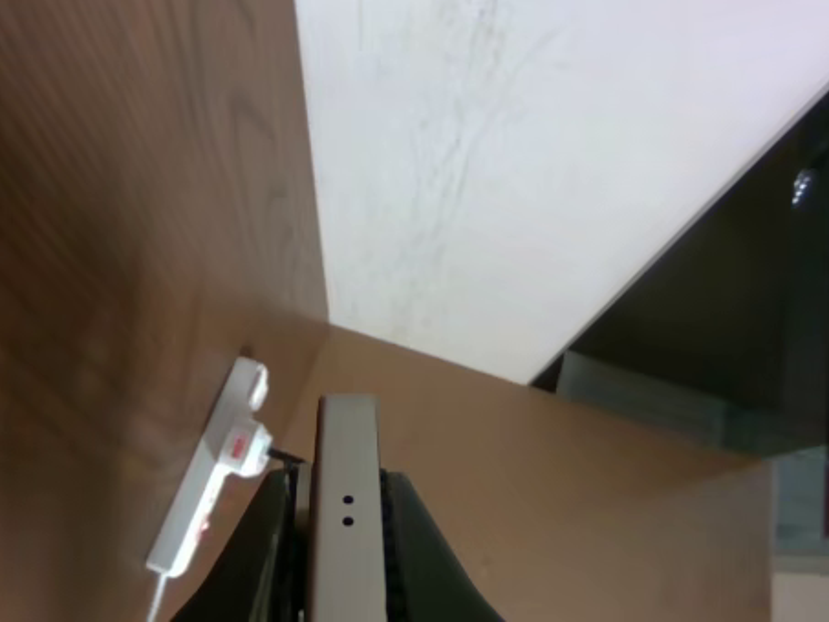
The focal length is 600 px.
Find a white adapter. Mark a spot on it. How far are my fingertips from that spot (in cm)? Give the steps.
Where the fingertips would meet: at (350, 503), depth ≈ 9.5 cm
White adapter: at (235, 441), depth ≈ 55.8 cm
Ahead = object depth − fingertip depth = 55.8 − 9.5 = 46.3 cm
Right of the fingertips ≈ -11.3 cm
Down from the fingertips ≈ 10.6 cm
Total distance = √(ahead² + right² + down²) = √(46.3² + (-11.3)² + 10.6²) = 48.8 cm
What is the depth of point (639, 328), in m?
0.99
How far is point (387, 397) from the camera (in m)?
1.03
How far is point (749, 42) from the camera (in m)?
0.35
